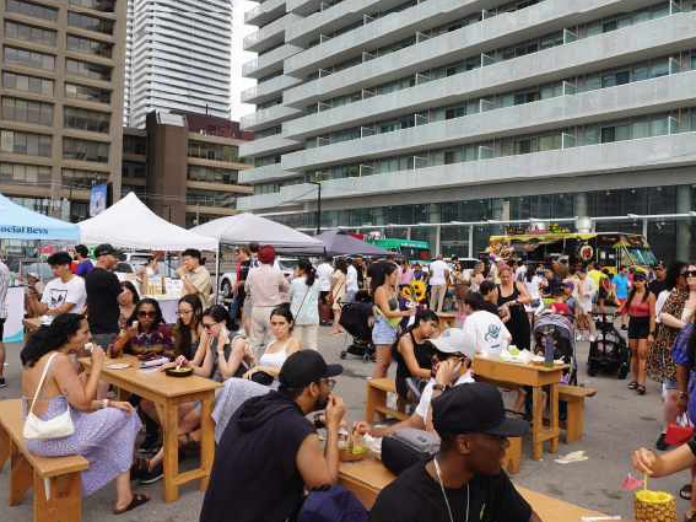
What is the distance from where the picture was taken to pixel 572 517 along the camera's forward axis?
9.38 feet

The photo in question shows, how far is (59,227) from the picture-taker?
45.6 feet

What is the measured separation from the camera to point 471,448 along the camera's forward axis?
2.15 m

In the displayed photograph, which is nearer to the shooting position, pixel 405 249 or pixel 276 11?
pixel 405 249

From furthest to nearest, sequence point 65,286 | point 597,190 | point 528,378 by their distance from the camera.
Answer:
point 597,190 > point 65,286 > point 528,378

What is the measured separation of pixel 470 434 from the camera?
2.14 m

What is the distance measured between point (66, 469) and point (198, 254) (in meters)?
7.38

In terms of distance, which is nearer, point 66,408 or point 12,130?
point 66,408

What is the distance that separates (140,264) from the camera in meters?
32.0

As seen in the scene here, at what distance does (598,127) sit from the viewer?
3009 cm

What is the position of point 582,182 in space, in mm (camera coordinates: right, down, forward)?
(13115, -4403, 31015)

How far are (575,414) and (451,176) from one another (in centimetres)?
3207

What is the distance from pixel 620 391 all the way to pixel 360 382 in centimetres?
422

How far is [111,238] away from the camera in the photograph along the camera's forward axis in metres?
14.4

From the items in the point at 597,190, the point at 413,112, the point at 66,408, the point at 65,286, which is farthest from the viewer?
the point at 413,112

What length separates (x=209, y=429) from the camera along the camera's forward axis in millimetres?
5651

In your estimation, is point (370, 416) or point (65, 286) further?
point (65, 286)

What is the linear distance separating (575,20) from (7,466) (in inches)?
1281

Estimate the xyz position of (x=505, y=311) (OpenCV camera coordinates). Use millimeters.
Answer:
(2262, 722, 8116)

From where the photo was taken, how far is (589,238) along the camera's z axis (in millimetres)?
21724

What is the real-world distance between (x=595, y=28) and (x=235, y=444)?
109ft

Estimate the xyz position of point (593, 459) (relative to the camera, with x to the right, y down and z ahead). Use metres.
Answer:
(2.58, 2.09, 5.80)

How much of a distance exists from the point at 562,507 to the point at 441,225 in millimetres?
36343
